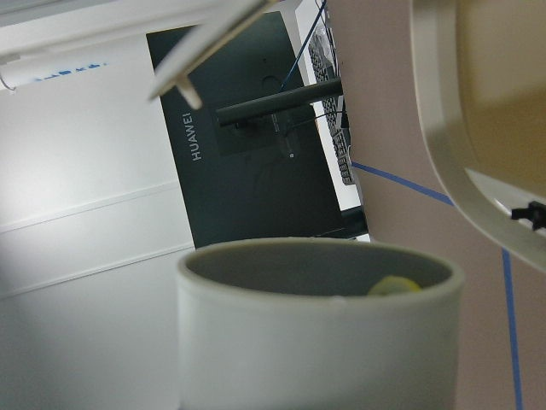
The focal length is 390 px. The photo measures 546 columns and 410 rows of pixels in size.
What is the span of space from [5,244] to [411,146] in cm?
283.8

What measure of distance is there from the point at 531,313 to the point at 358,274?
0.295 metres

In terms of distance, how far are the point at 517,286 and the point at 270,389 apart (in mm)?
362

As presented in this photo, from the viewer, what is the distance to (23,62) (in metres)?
2.070

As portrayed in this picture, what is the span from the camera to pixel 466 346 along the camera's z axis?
502 mm

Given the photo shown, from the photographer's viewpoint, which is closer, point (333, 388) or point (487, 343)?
point (333, 388)

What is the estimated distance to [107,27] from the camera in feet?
6.999

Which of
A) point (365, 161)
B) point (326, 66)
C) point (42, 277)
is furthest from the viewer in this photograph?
point (42, 277)

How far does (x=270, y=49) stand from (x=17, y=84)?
1.863m

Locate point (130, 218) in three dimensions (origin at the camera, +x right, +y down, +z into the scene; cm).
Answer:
(-95.6, 9.6, 262.1)

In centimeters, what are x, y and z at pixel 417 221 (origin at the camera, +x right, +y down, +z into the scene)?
(20.0, 2.5, 55.0)

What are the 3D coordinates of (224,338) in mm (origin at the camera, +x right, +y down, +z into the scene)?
(-11, 31, 91)

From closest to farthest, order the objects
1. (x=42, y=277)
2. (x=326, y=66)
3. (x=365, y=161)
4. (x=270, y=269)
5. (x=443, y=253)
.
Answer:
1. (x=270, y=269)
2. (x=443, y=253)
3. (x=365, y=161)
4. (x=326, y=66)
5. (x=42, y=277)

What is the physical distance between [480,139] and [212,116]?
2.396 feet

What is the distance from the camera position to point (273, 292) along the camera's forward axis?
0.519 ft

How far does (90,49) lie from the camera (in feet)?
6.895

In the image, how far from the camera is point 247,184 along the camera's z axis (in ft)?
2.744

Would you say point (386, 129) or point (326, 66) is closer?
point (386, 129)

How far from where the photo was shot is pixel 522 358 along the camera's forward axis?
0.387 m

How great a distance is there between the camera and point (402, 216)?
601 millimetres

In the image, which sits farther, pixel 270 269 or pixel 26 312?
pixel 26 312

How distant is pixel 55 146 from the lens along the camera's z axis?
8.140ft

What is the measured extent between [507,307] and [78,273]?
9.074 feet
